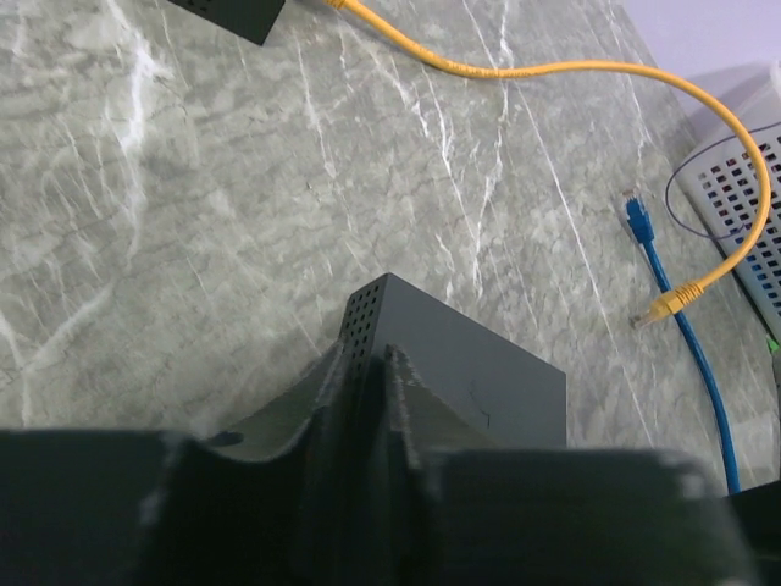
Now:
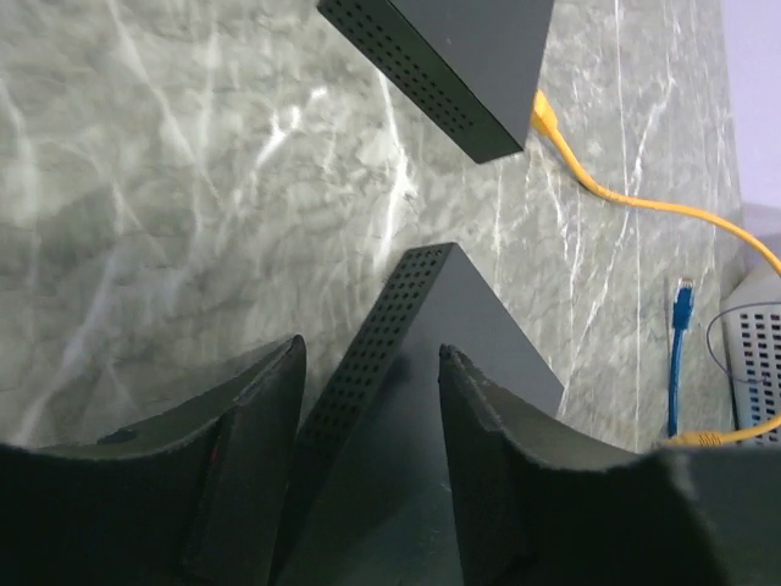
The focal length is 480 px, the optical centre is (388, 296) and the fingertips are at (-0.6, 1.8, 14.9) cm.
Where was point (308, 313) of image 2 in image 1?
[22, 201]
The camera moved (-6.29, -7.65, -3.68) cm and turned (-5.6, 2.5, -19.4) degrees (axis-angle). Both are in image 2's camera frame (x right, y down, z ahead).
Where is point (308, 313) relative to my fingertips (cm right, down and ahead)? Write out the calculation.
Same point in image 1: (22, 201)
Lens distortion: small
Corrected for the turn = (22, 201) rotated by (5.6, -2.5, 19.4) degrees = (38, 18)
Disparity in y = 18 - 313 = -295 px
Pixels from centre = 18 - 296 = -278 px
Depth = (focal length * move down - pixels from centre * move ahead) / disparity = (480 * (-7.65) - (-278) * (-3.68)) / (-295) = (-3672 - 1023.04) / (-295) = -4695.04 / (-295) = 15.9 cm
Right of the camera = (x - centre x) * depth / focal length = (308 - 388) * 15.9 / 480 = -2.6 cm
Down from the camera = (y - centre y) * depth / focal length = (313 - 296) * 15.9 / 480 = 0.6 cm
Offset = (right, down, depth) - fingertips = (-2.6, 0.6, 15.9) - (-0.6, 1.8, 14.9) = (-2.0, -1.2, 1.0) cm
Between the fingers? no
